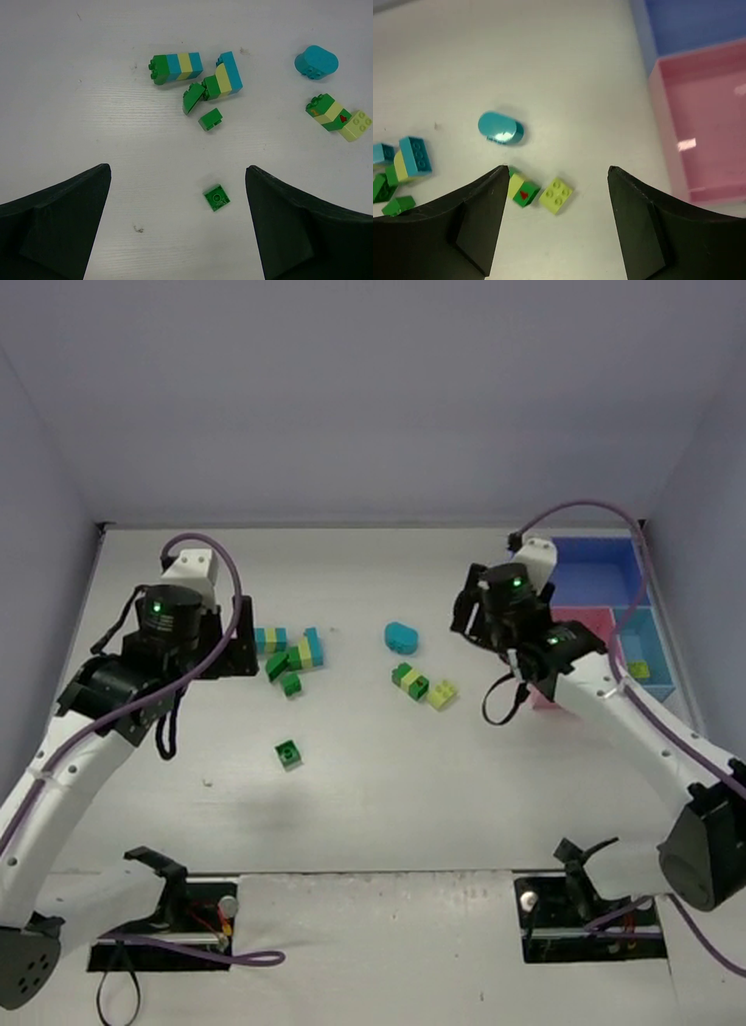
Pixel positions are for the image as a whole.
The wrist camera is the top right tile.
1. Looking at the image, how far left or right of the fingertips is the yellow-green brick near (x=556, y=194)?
0.2 cm to the left, more or less.
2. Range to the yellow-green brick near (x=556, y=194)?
31.6 cm.
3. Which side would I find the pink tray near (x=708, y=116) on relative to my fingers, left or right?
From what I can see, right.
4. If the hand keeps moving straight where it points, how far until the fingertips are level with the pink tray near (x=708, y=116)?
The pink tray near (x=708, y=116) is 14.2 cm ahead.
